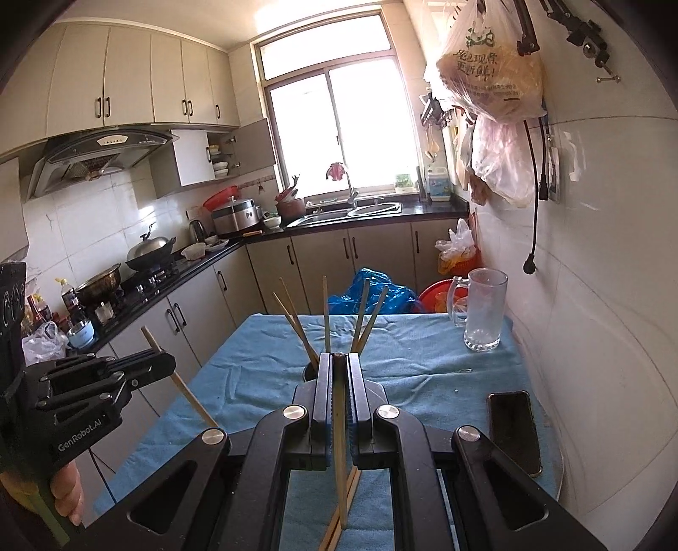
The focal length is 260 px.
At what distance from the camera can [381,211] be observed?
1491 mm

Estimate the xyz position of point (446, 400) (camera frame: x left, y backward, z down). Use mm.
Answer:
(-188, -378, 179)

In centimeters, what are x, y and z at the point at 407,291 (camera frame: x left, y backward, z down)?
(-25.2, -87.2, -0.6)

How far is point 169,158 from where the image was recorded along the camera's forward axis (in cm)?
130.8

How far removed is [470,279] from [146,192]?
6.425ft

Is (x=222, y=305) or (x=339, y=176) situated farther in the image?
(x=339, y=176)

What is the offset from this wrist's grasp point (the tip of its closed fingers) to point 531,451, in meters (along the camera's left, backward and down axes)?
(-0.276, -0.104, 0.185)

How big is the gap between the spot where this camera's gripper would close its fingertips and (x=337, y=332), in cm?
49.6

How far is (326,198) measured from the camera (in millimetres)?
2063

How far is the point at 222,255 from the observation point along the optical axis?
1.484m

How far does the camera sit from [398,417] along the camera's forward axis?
2.91 inches

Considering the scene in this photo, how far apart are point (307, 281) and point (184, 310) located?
819 mm

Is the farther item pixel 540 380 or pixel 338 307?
pixel 338 307

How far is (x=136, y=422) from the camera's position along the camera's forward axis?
0.790 m

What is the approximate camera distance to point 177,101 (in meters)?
1.111

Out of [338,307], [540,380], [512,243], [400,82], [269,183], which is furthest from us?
[269,183]

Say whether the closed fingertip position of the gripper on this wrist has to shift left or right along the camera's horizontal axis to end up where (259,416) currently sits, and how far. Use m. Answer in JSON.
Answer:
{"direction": "left", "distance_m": 0.134}

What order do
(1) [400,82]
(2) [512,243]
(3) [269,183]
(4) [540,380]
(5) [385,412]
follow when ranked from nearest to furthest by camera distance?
(5) [385,412]
(4) [540,380]
(2) [512,243]
(1) [400,82]
(3) [269,183]

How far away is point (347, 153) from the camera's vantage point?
185.4 centimetres

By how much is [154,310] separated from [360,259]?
117.1cm

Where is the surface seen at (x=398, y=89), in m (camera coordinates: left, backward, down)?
(-0.500, -1.504, -1.571)

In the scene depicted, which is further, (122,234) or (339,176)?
(339,176)

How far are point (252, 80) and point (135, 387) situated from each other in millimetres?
2450

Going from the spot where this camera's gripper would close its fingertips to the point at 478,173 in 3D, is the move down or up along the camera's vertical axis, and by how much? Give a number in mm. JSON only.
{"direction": "up", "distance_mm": 354}

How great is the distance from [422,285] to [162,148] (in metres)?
1.872

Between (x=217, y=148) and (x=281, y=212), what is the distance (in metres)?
0.871

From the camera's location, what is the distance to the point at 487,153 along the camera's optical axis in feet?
1.622
